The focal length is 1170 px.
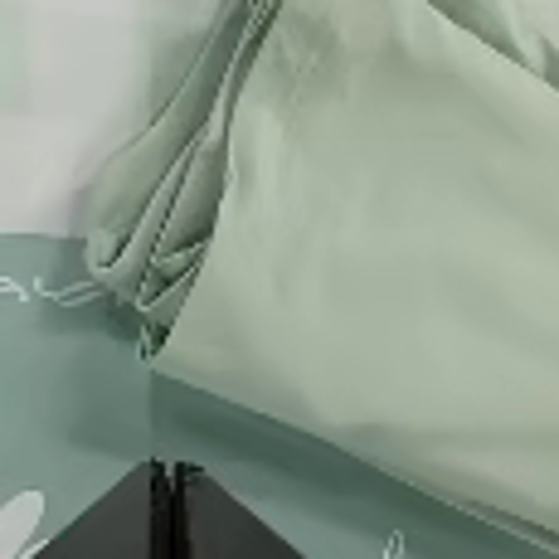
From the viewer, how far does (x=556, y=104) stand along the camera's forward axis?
19.64 inches

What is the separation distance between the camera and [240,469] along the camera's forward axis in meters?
0.413

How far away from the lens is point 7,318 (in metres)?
0.376

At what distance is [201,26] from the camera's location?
420mm

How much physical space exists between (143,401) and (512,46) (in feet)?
0.714

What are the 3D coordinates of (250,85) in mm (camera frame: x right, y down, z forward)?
(-11, -71, 428)

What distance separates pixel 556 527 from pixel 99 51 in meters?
0.261

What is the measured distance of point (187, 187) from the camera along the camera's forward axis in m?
0.412

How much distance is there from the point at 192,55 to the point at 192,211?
56 mm

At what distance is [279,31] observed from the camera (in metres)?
0.435

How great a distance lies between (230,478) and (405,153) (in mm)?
145

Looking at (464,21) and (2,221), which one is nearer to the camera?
(2,221)

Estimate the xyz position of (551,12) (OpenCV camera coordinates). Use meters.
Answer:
(0.113, -0.111, 0.501)

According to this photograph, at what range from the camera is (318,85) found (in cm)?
44.2

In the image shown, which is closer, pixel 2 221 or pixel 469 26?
pixel 2 221

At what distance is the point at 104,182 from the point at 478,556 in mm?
209

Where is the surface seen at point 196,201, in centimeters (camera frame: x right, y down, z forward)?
(-2.9, -2.7, 41.3)

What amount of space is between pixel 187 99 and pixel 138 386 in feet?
0.338

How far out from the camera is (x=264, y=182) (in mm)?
428

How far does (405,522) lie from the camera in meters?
0.447
